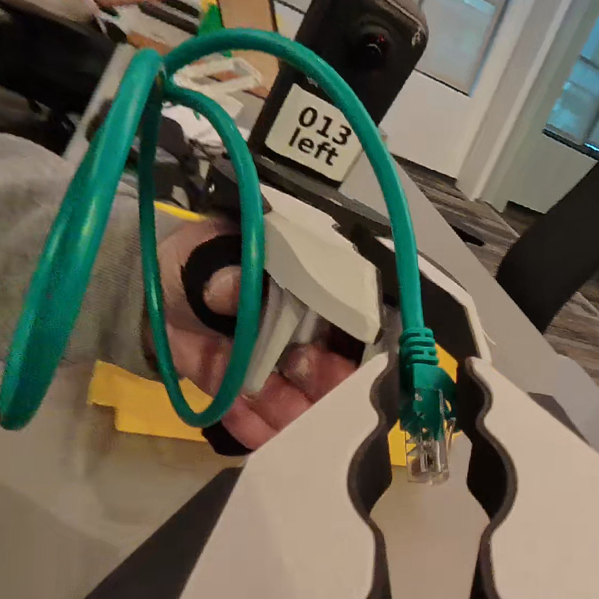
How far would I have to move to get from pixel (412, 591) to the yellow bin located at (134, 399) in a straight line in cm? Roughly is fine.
24 centimeters
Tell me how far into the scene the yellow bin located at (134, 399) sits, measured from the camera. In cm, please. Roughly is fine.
42 centimeters
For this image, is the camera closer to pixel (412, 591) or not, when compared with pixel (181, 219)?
No
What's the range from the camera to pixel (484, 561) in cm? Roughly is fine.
7 centimeters
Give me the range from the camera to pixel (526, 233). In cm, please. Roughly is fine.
156 centimeters
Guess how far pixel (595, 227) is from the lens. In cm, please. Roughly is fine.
126 centimeters
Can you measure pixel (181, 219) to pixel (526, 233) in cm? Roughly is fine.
145 centimeters
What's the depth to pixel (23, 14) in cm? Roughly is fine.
217 centimeters
